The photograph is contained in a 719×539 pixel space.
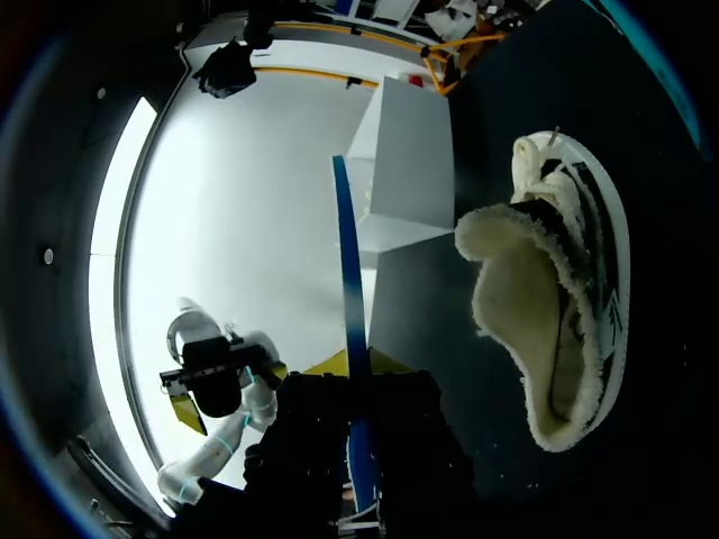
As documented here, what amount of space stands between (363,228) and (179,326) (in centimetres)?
33.9

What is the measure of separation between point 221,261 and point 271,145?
87.5 centimetres

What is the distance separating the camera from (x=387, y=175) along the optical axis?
32.6 cm

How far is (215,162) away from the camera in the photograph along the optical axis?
135.7cm

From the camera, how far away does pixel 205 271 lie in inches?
52.57

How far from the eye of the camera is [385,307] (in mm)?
611

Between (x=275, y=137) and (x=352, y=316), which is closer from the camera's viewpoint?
(x=352, y=316)

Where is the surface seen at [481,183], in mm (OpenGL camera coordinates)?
(169, 116, -289)

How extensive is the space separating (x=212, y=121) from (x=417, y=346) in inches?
80.16

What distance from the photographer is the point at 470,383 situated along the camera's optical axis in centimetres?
25.9

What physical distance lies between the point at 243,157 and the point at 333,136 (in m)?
0.67

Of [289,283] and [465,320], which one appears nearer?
[465,320]

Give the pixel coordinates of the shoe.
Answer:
[555,314]

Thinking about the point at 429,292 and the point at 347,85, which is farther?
the point at 347,85

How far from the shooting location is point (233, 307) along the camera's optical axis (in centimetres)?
137.2

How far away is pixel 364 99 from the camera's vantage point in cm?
161.7

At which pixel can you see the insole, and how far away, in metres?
(351,303), 0.099 metres

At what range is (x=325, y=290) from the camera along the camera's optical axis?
151.0 cm

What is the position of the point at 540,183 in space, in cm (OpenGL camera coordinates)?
(11.9, 5.5, -11.7)
